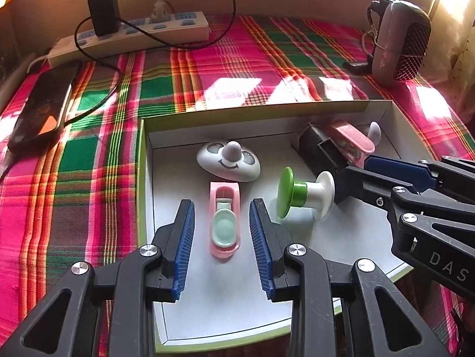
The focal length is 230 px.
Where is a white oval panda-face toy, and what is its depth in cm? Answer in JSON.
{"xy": [230, 161], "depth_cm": 15.0}
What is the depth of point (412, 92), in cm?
27.5
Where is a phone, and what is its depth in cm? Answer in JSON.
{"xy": [41, 121], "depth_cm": 18.6}
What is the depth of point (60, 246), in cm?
12.7
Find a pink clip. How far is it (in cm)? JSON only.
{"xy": [224, 229], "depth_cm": 12.1}
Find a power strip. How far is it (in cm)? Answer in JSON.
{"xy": [188, 26], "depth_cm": 29.3}
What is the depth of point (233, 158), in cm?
15.1
